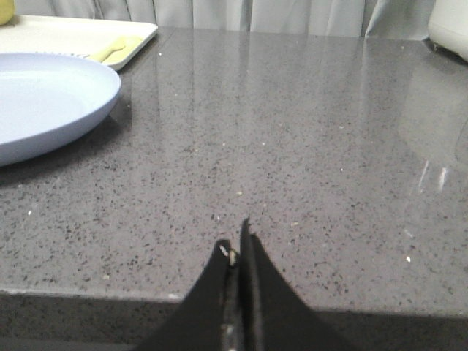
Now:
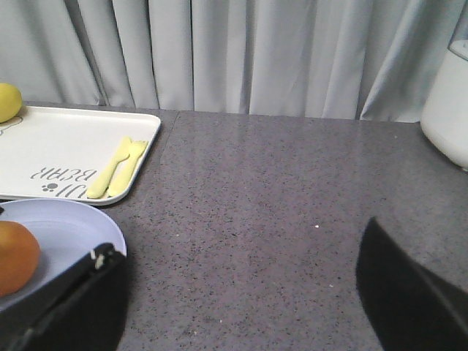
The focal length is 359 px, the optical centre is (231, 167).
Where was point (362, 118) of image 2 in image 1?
[367, 36]
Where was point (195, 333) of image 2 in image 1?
[194, 151]
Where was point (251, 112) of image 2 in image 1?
[252, 30]
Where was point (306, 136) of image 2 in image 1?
[310, 47]
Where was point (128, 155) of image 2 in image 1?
[123, 46]
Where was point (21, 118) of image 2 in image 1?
[14, 26]
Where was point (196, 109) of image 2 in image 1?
[195, 26]
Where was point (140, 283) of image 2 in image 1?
[134, 120]
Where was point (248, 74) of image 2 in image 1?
out of view
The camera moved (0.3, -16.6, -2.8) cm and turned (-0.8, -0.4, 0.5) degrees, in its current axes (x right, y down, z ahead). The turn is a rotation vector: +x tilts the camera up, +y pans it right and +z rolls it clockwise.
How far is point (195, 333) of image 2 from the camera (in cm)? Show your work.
Same point in image 1: (194, 151)
Lens distortion: small
Corrected for the turn = (194, 151) rotated by (0.8, 0.4, -0.5) degrees = (196, 146)
Disparity in y = 146 - 333 = -187 px
Pixels from centre = 146 - 167 = -21 px
Depth = (focal length * move down - pixels from centre * move ahead) / disparity = (359 * (-16.6) - (-21) * (-2.8)) / (-187) = (-5959.4 - 58.8) / (-187) = -6018.2 / (-187) = 32.2 cm
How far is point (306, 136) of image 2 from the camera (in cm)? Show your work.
Same point in image 1: (310, 47)
Lens distortion: small
Corrected for the turn = (310, 47) rotated by (0.8, 0.4, -0.5) degrees = (312, 41)
Disparity in y = 41 - 136 = -95 px
Pixels from centre = 41 - 167 = -126 px
Depth = (focal length * move down - pixels from centre * move ahead) / disparity = (359 * (-16.6) - (-126) * (-2.8)) / (-95) = (-5959.4 - 352.8) / (-95) = -6312.2 / (-95) = 66.4 cm
